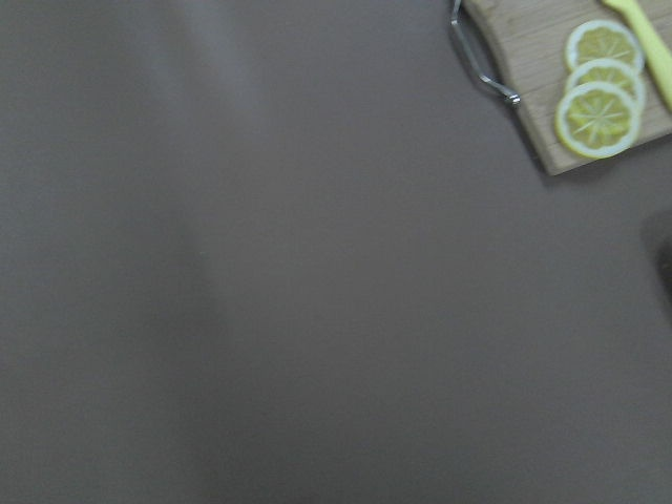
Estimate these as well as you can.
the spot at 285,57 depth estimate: 16in
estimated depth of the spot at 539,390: 14in
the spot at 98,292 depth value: 15in
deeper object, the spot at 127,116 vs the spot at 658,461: the spot at 127,116
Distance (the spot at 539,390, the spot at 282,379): 7in
